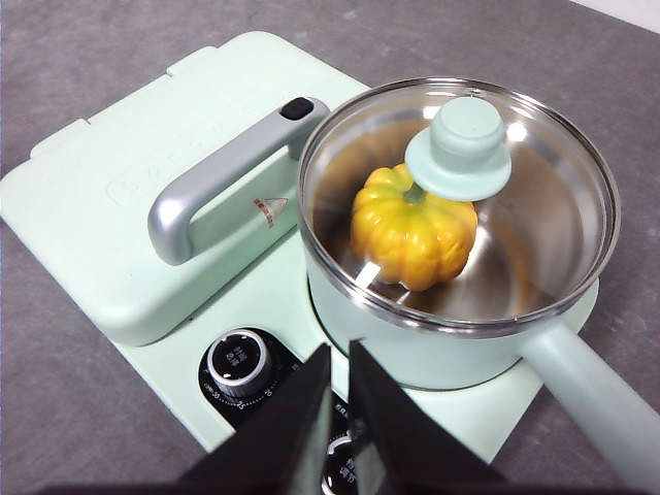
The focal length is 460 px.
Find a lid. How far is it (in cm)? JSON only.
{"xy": [539, 246], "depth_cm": 26.7}
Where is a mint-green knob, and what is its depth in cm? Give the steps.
Location: (459, 160)
Opposite edges: (428, 191), (500, 119)
Size in the image = √((500 - 428)² + (191 - 119)²) = 102 px
Real size ≈ 4.2 cm
Distance = focal length · real size / size in the image = 460 · 4.2 / 102 = 18.9 cm
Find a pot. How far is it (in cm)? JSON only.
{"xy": [455, 334], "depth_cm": 19.6}
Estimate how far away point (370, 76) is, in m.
0.510
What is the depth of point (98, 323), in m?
0.269
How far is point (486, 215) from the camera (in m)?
0.304
